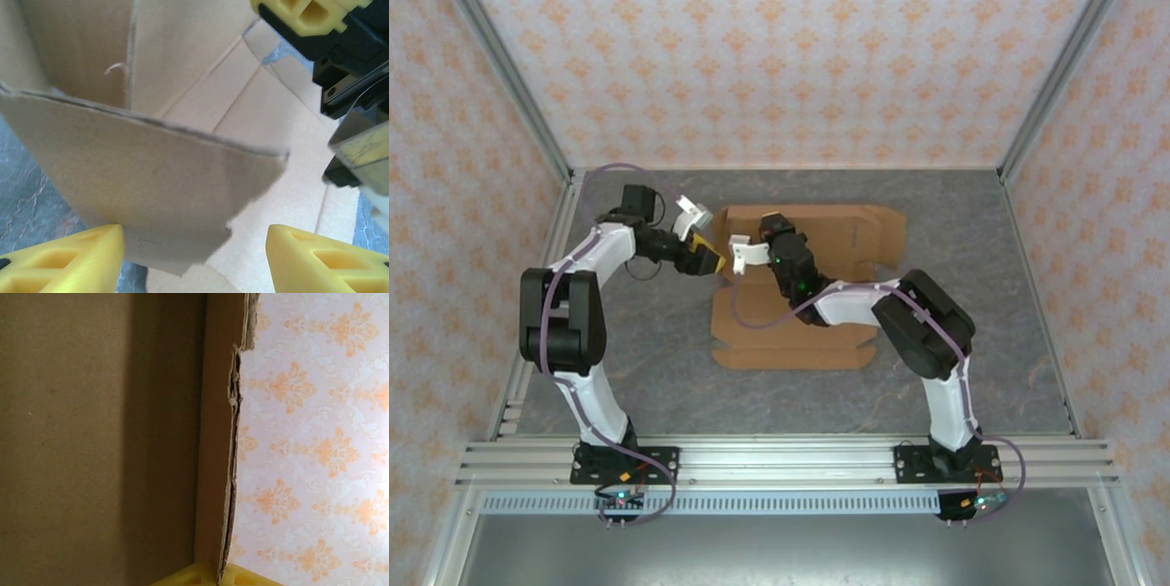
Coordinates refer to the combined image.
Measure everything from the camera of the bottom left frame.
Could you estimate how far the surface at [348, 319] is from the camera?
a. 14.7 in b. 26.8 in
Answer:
a
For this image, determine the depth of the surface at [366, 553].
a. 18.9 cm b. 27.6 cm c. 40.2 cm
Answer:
c
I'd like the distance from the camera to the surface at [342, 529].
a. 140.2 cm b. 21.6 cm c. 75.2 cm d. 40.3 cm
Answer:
d
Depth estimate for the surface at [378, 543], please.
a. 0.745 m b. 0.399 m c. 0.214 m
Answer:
b
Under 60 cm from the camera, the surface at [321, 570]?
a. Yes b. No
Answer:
a
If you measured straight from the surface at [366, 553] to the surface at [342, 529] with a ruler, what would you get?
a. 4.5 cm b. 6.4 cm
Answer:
a
